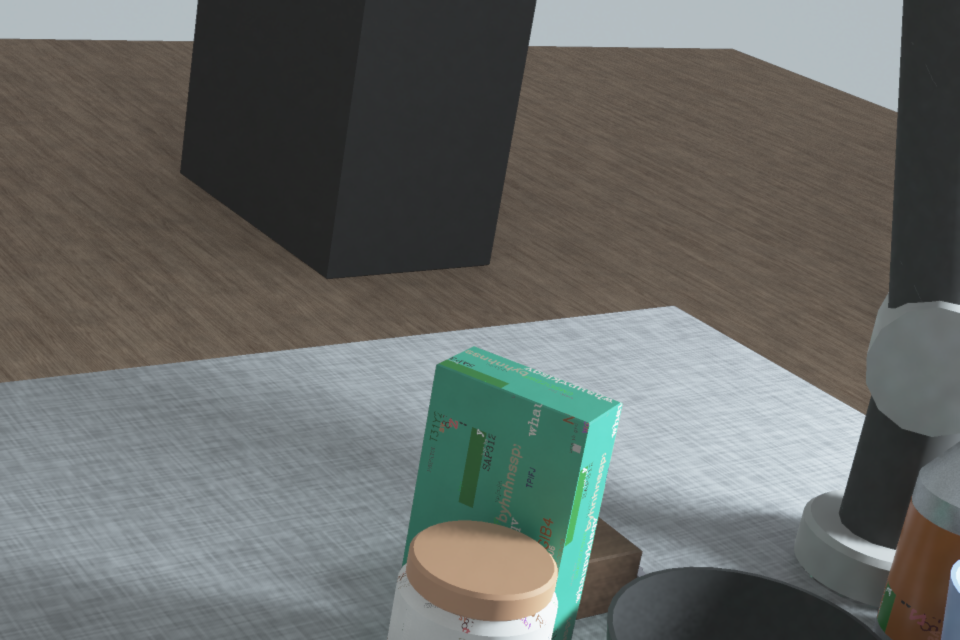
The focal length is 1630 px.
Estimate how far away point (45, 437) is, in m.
1.075
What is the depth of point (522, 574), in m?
0.796
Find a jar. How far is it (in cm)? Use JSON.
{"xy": [474, 586], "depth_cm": 77.8}
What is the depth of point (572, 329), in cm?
142.0
